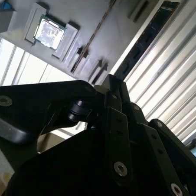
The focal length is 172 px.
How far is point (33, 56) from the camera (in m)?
0.272
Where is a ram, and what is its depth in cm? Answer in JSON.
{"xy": [143, 41], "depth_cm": 14.1}
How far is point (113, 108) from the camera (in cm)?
10.2
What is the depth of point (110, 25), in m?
0.241
